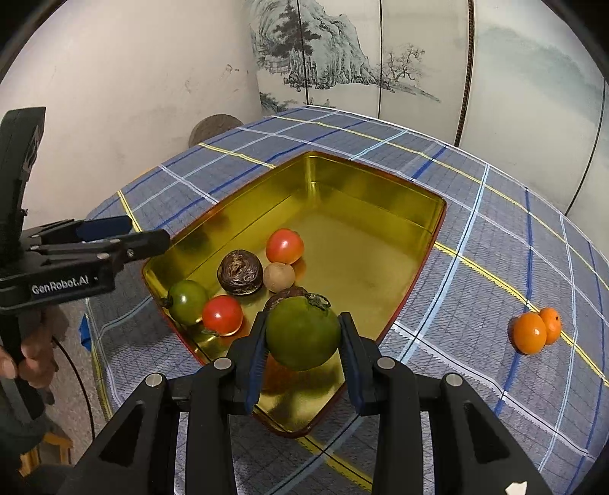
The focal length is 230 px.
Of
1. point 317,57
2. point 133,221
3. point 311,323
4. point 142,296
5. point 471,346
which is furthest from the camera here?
point 317,57

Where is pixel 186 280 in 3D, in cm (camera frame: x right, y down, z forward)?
(-9.4, 1.8, 17.2)

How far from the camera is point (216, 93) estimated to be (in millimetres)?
1263

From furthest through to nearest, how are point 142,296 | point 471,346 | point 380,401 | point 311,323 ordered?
point 142,296 → point 471,346 → point 311,323 → point 380,401

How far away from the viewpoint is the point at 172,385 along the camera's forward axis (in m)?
0.066

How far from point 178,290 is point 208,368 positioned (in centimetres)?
11.2

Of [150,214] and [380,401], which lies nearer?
[380,401]

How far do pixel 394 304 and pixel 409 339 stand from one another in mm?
33

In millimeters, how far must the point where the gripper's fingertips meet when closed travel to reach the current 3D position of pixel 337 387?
58

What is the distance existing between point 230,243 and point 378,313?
0.527 feet

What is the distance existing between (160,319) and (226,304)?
0.083 meters

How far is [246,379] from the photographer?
0.232 feet

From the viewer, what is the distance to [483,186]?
0.969 ft

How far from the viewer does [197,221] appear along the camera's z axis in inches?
7.59

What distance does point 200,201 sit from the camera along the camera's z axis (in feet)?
0.987

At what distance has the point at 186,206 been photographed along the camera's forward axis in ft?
0.971

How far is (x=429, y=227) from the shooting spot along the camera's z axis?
0.222 metres

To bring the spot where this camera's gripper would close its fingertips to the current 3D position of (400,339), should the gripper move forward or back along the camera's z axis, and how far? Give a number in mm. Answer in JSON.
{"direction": "forward", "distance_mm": 32}

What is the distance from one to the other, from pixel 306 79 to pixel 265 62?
39.7 cm

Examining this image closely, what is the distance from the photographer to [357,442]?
4.52 inches

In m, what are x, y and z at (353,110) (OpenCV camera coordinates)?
(0.270, -0.791, 1.050)

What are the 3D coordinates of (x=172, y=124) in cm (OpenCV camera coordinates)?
(-87.6, -89.9, 119.7)

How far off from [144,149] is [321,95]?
1175 millimetres

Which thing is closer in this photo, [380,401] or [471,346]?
[380,401]

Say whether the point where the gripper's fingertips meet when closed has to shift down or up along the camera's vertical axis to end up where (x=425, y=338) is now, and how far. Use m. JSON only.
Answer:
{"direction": "down", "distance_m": 0.026}

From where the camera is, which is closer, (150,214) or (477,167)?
(150,214)

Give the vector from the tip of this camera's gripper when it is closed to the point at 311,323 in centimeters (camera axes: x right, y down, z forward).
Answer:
(0.2, -0.9, -3.3)
